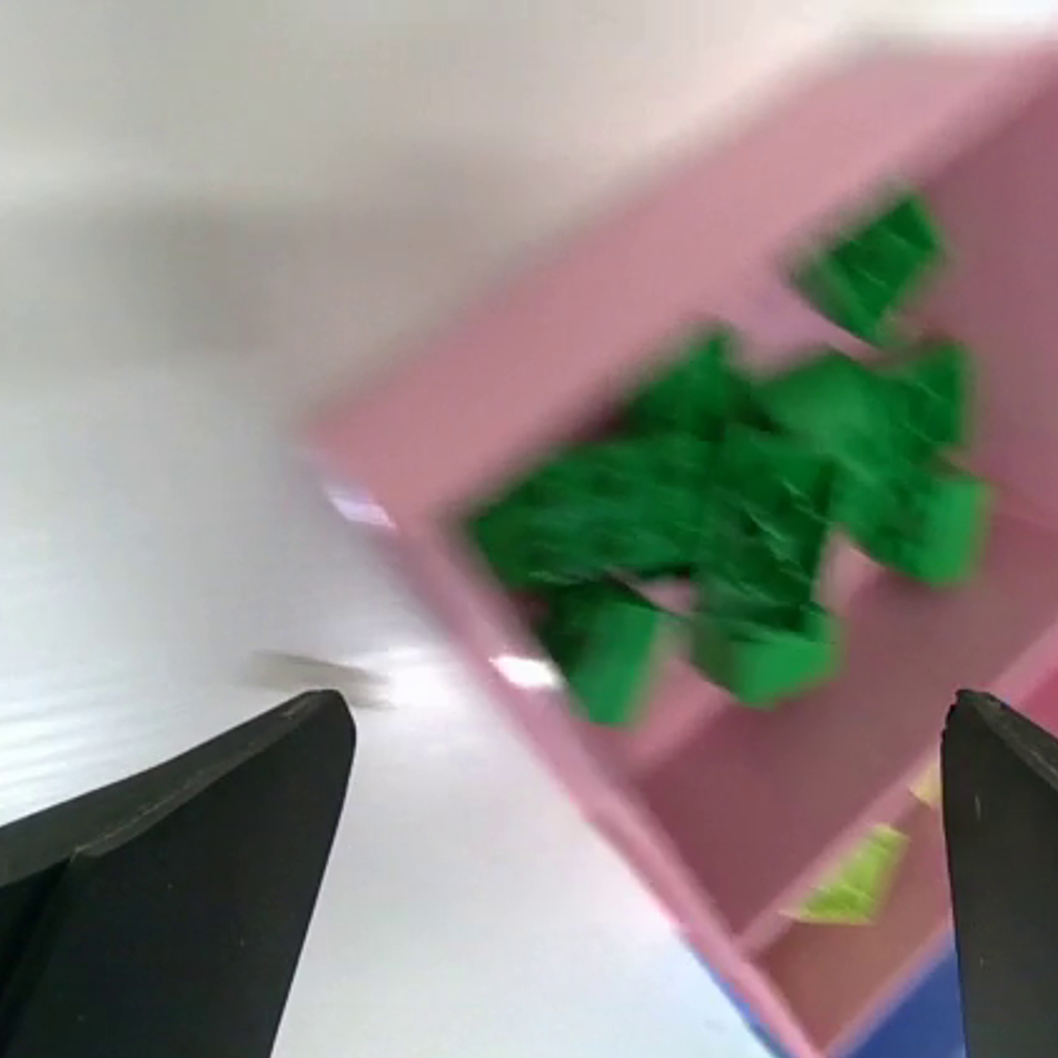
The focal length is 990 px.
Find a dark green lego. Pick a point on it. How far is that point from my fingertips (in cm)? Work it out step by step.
Where the fingertips would meet: at (609, 721), depth ~ 14.9 cm
Dark green lego: at (886, 256), depth ~ 24.8 cm
Ahead = object depth - fingertip depth = 24.8 - 14.9 = 9.9 cm
Right of the fingertips ~ 6.6 cm
Down from the fingertips ~ -10.6 cm
Total distance = sqrt(ahead**2 + right**2 + down**2) = sqrt(9.9**2 + 6.6**2 + (-10.6)**2) = 15.9 cm
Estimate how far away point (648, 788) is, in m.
0.300
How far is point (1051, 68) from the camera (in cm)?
19.7
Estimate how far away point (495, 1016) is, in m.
0.308
